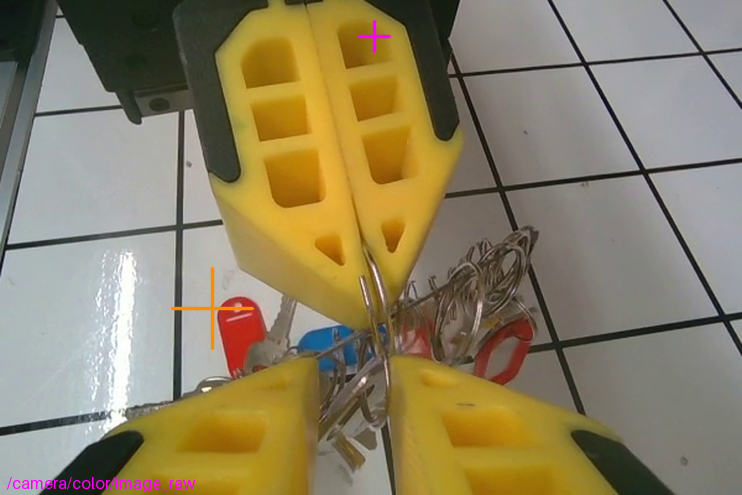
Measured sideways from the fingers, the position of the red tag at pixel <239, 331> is 5.9 cm to the left.
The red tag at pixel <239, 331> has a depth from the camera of 25.7 cm.
